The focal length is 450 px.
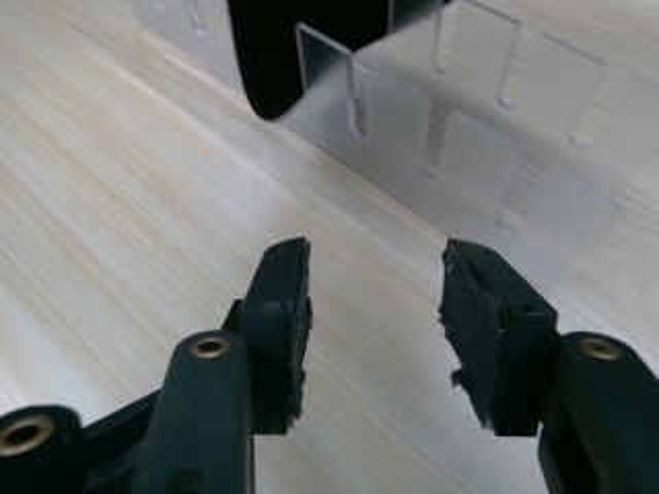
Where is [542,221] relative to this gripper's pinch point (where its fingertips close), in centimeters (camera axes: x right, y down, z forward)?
(7.0, -1.6, 5.6)

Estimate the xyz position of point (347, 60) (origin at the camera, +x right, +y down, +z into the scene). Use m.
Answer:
(0.007, -0.075, 0.179)

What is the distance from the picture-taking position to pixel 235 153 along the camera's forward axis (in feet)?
0.78

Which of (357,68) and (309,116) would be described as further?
(309,116)

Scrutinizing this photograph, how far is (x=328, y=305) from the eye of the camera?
0.646ft

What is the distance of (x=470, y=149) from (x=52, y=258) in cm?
18.8

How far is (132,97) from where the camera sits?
25.8cm

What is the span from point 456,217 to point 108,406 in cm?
16.4

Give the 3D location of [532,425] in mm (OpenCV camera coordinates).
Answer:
(35, 31, 76)

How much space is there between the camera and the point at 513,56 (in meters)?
0.20

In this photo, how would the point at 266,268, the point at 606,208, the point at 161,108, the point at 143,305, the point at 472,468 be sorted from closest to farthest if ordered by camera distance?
the point at 266,268 < the point at 606,208 < the point at 472,468 < the point at 143,305 < the point at 161,108

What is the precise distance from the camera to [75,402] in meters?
0.17

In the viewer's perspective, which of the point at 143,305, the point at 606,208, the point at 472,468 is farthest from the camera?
the point at 143,305

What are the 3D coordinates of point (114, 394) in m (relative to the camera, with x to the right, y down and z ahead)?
(-0.084, 0.057, 0.175)

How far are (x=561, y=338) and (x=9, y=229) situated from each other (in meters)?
0.24

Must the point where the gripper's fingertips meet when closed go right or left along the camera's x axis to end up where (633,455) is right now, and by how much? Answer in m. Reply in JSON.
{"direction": "right", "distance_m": 0.024}

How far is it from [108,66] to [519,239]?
0.25 m

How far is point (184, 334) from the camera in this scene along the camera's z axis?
0.615 ft

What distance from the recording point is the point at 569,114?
0.645ft

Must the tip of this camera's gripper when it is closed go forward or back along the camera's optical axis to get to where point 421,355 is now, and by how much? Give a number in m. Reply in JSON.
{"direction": "forward", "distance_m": 0.075}

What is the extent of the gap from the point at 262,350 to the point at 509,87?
0.19 m

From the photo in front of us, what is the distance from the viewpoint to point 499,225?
18.6cm

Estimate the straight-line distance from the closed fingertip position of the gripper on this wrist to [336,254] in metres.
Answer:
0.10

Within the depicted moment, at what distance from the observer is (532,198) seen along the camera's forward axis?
0.16m

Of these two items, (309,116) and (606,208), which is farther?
(309,116)

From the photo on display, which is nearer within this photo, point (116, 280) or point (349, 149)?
point (116, 280)
